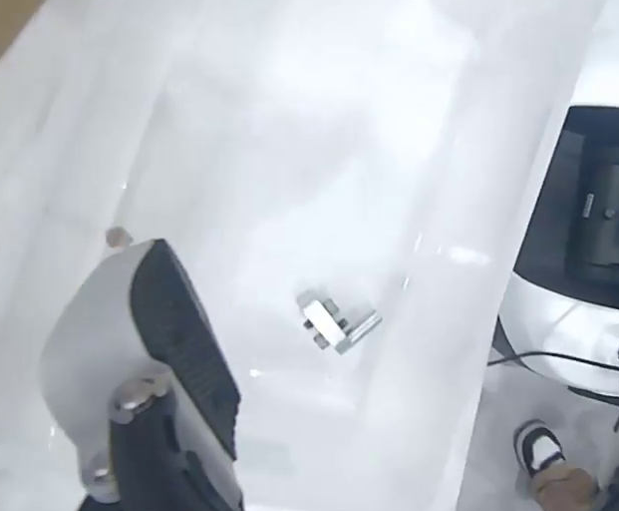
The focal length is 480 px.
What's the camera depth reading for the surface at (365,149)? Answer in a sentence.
The camera's distance to the surface at (365,149) comes out to 29.9 centimetres.
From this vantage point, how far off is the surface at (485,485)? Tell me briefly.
The surface at (485,485) sits 104.1 centimetres from the camera.
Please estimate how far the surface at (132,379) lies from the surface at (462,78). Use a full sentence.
In the real scene, the surface at (132,379) and the surface at (462,78) are separated by 28.8 centimetres, point to point.
